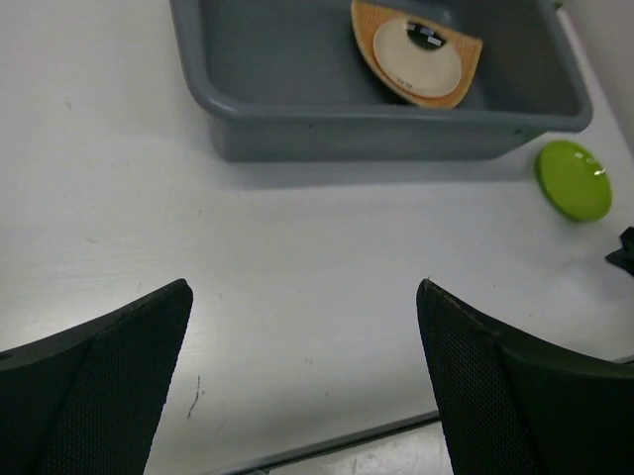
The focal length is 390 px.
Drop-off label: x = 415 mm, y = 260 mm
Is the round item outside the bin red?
No, it's green.
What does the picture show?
A gripper's dark fingers are above a white surface with a grey bin holding a brown and white object, and a green round item lies beside the bin.
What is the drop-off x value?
The drop-off x value is 415 mm.
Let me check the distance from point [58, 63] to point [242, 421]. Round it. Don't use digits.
Forty-five centimetres.
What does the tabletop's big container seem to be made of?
Grey plastic
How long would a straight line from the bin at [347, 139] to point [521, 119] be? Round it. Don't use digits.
Twenty-one centimetres.
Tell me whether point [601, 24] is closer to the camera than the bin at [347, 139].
No.
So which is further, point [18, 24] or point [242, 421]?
Point [18, 24].
